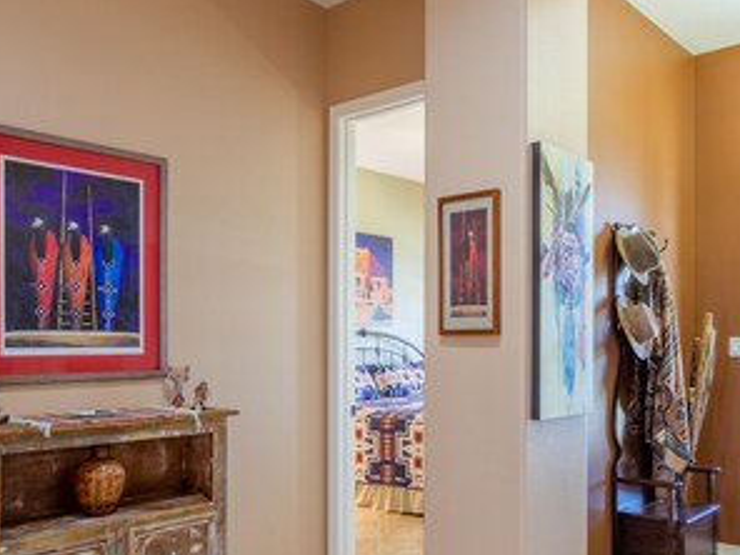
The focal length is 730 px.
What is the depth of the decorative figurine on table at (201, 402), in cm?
295.1
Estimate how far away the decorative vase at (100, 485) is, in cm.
260.2
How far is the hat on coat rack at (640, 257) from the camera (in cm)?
353.5
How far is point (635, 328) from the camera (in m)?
3.466
